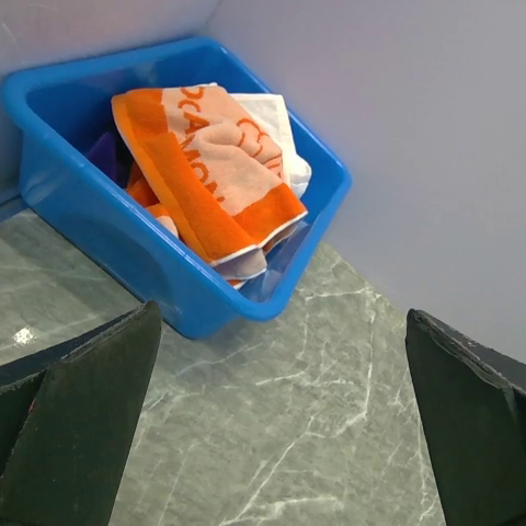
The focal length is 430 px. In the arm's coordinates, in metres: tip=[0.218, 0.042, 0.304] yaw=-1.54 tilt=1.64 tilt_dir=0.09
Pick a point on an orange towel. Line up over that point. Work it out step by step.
Orange towel: at (208, 180)
Spot straight below the gripper: (39, 507)
Error right in the picture ≈ 0.018 m
Error up in the picture ≈ 0.303 m
Picture right, in the arm's axes = (cos(yaw), sin(yaw)) = (cos(-1.54), sin(-1.54)) = (0.031, -1.000)
Picture up, in the arm's axes = (-sin(yaw), cos(yaw)) = (1.000, 0.031)
Move = error right × picture right + error up × picture up = 0.018 × (0.031, -1.000) + 0.303 × (1.000, 0.031) = (0.304, -0.009) m
Target = tip + move = (0.218, 0.042) + (0.304, -0.009) = (0.522, 0.033) m
Distance to move = √(0.304² + (-0.009)²) = 0.304 m
Lined up before moving (within 0.02 m)? 0.304 ≥ 0.02, so no
